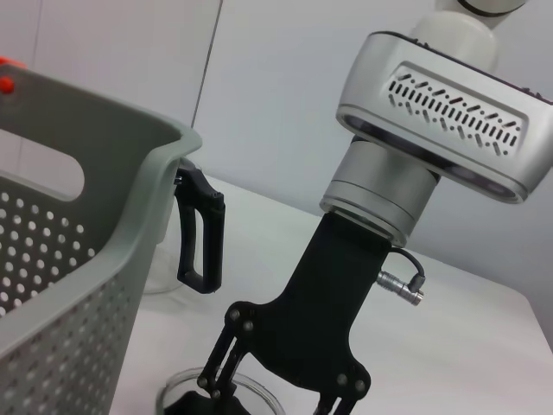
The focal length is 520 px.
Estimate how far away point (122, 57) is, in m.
0.619
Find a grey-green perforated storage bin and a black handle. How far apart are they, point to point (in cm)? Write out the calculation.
Grey-green perforated storage bin: at (75, 257), depth ≈ 29.4 cm
Black handle: at (194, 194), depth ≈ 44.4 cm
Offset across the image ≈ 5.9 cm
Depth offset = 44.4 - 29.4 = 15.0 cm
Straight-line distance = sqrt(offset across the image^2 + depth offset^2) = sqrt(5.9^2 + 15.0^2) = 16.1 cm
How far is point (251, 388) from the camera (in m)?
0.396
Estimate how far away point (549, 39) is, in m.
0.724
